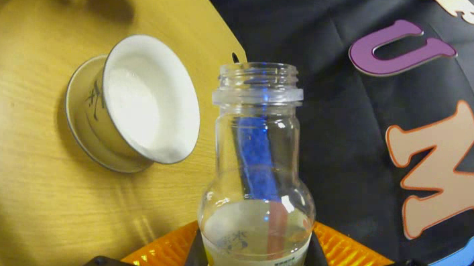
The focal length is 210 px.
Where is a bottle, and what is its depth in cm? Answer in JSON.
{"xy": [255, 213], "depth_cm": 9.1}
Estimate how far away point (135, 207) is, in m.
0.154
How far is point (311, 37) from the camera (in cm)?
67.5
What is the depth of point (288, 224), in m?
0.092
